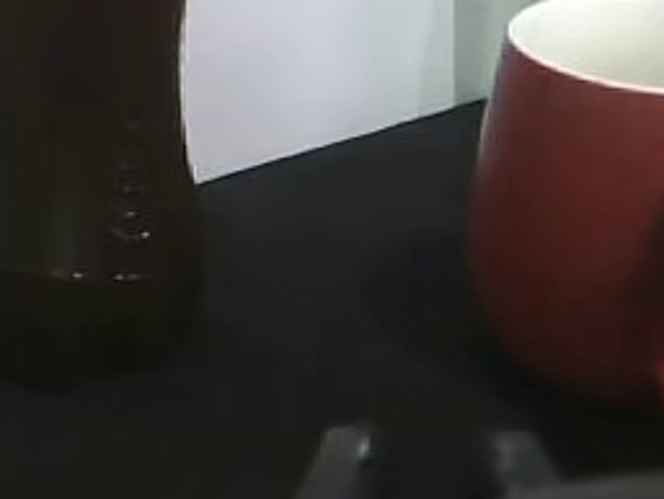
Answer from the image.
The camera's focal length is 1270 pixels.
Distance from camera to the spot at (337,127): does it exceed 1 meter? No
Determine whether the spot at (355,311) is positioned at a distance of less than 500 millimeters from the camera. Yes
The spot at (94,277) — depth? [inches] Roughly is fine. 12 inches
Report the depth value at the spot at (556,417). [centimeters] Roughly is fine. 30 centimeters
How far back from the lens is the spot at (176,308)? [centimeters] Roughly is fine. 32 centimeters
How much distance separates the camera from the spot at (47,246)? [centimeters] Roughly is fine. 30 centimeters
